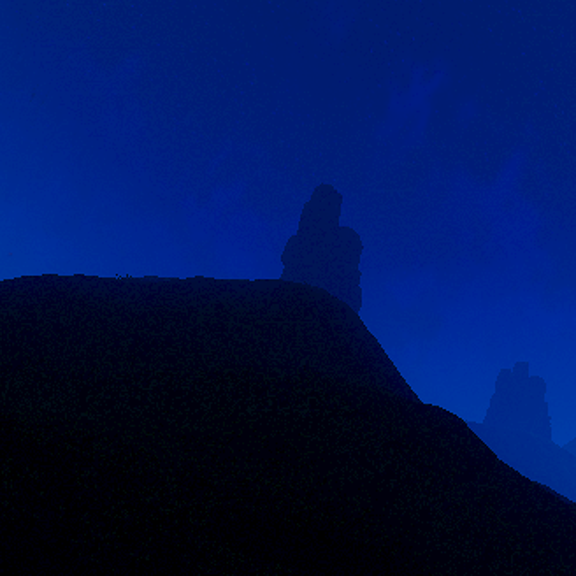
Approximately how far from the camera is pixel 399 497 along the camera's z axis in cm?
2182

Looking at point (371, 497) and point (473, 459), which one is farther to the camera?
point (473, 459)

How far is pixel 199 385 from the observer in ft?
85.3

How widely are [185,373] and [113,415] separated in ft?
20.3

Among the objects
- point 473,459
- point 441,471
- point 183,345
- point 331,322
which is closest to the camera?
point 441,471

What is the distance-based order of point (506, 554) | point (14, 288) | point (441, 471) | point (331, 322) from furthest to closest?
point (331, 322)
point (14, 288)
point (441, 471)
point (506, 554)

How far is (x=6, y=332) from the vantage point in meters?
28.2

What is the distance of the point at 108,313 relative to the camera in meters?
35.2

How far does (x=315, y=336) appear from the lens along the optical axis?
135 ft

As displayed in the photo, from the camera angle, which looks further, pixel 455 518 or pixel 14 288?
pixel 14 288

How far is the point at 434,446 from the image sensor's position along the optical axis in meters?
26.2

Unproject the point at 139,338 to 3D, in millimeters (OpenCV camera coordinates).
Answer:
(-8293, 2867, 31224)

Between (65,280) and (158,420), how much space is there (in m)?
22.9

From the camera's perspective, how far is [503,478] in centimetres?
2731

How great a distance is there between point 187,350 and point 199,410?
8310 mm

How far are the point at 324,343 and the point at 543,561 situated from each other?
21.0m

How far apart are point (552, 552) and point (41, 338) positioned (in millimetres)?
26091

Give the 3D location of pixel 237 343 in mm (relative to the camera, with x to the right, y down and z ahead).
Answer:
(-3242, 3665, 36205)

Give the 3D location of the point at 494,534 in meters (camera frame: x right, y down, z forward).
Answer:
(9.06, 10.85, 23.86)

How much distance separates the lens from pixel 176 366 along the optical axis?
28331 mm

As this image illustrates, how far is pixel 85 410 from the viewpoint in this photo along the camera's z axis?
841 inches

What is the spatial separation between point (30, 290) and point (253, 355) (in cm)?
1596

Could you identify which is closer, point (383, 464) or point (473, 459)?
point (383, 464)
